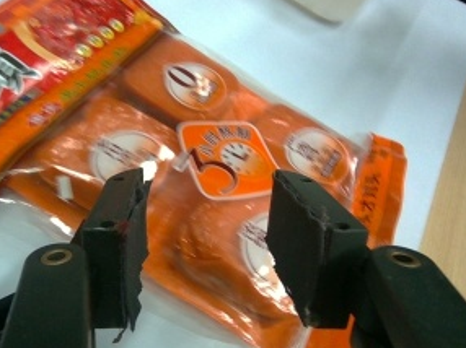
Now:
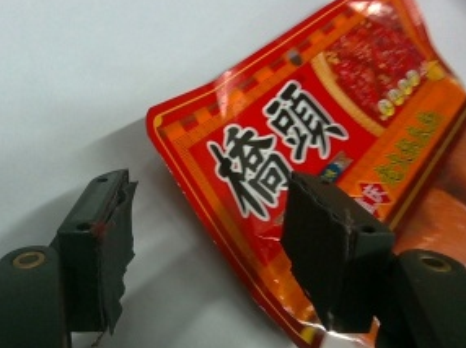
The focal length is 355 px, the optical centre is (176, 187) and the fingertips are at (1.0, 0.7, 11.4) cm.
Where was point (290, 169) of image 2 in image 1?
out of view
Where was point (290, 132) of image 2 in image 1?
out of view
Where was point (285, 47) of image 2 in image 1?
out of view
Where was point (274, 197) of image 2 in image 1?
out of view
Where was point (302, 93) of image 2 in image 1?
[2, 52]
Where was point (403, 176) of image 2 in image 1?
[83, 94]
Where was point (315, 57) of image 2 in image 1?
[17, 25]
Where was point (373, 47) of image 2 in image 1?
[76, 9]
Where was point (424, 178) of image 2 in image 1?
[93, 91]
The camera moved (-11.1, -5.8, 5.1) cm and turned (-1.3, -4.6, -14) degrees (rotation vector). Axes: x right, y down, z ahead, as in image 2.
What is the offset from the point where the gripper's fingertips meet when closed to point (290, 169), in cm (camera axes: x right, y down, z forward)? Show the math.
Same point in image 1: out of view, so can't triangulate
Depth by eye ≈ 13.1 cm
Right of the camera = (x − centre x) × depth ÷ focal length = (290 − 176) × 13.1 ÷ 355 = 4.2 cm
Down from the camera = (y − centre y) × depth ÷ focal length = (169 − 187) × 13.1 ÷ 355 = -0.7 cm
From the fingertips = (right, down, depth) − fingertips = (4.2, -0.7, 13.1) − (1.0, 0.7, 11.4) = (3.2, -1.4, 1.7) cm
Between the fingers? no
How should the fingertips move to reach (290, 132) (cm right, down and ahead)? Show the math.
Same point in image 1: out of view, so can't triangulate
Depth by eye ≈ 13.7 cm
Right of the camera = (x − centre x) × depth ÷ focal length = (290 − 176) × 13.7 ÷ 355 = 4.4 cm
Down from the camera = (y − centre y) × depth ÷ focal length = (132 − 187) × 13.7 ÷ 355 = -2.1 cm
From the fingertips = (right, down, depth) − fingertips = (4.4, -2.1, 13.7) − (1.0, 0.7, 11.4) = (3.4, -2.8, 2.3) cm
Between the fingers? no
